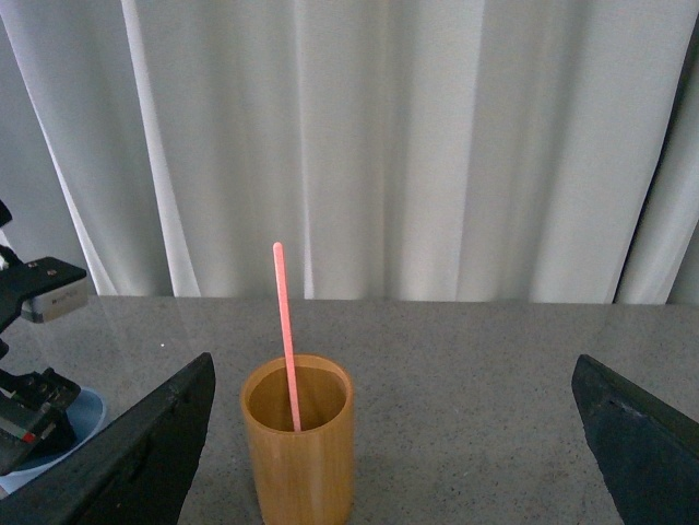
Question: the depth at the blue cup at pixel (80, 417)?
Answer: 34.3 cm

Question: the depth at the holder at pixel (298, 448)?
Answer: 28.5 cm

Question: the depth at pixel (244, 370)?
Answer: 51.8 cm

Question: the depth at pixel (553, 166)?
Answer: 55.5 cm

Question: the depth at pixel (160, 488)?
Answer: 7.6 cm

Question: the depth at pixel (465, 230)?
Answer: 57.6 cm

